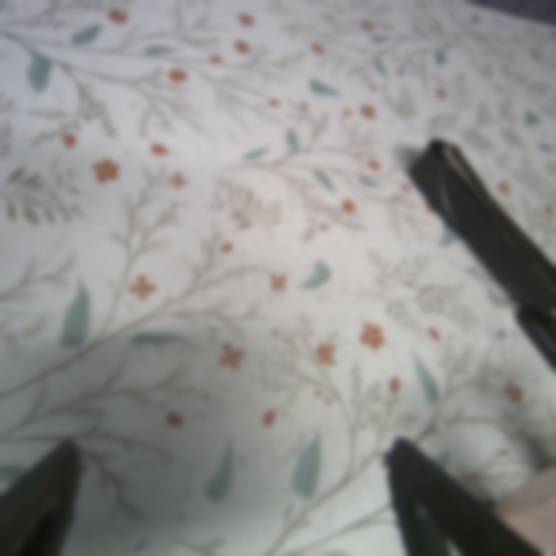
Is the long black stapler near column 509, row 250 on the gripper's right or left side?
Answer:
Right
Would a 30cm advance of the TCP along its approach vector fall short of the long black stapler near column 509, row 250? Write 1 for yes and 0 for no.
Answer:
0
